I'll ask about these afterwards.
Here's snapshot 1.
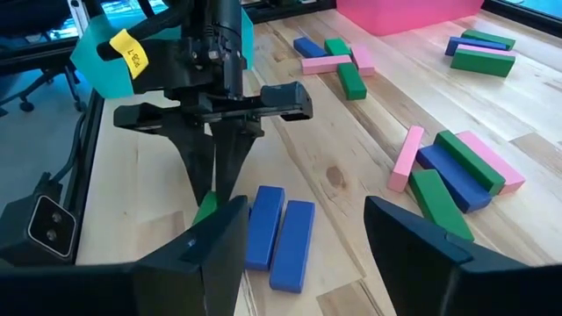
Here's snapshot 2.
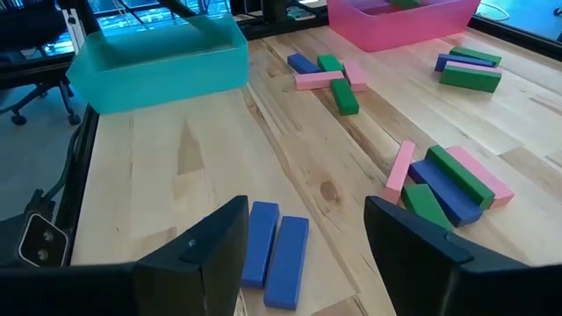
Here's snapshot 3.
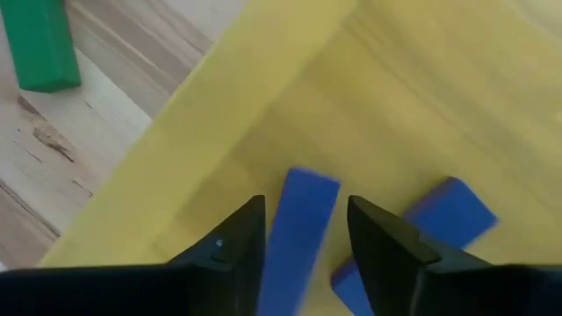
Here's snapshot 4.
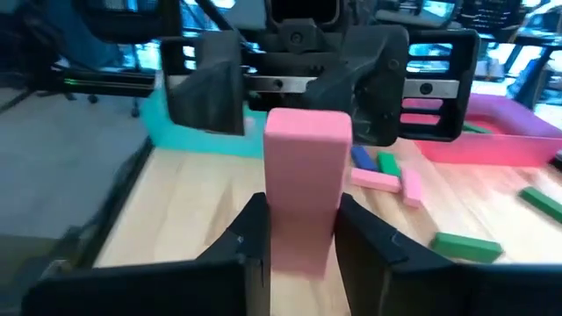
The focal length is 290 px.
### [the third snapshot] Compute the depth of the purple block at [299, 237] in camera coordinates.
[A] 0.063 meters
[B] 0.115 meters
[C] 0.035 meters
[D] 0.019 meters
[B] 0.115 meters

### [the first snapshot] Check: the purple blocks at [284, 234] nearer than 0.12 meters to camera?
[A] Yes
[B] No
[B] No

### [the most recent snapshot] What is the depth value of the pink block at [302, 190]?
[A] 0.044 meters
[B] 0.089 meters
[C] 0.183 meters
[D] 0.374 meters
[B] 0.089 meters

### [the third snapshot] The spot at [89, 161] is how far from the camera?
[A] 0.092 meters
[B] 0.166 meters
[B] 0.166 meters

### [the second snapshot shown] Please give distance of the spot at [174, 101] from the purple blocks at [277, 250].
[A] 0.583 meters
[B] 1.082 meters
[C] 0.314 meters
[C] 0.314 meters

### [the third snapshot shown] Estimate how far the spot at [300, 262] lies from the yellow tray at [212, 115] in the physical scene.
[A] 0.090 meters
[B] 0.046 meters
[A] 0.090 meters

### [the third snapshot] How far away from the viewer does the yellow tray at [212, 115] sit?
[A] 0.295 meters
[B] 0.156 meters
[B] 0.156 meters

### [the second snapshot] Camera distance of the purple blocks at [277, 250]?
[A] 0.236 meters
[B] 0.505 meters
[A] 0.236 meters

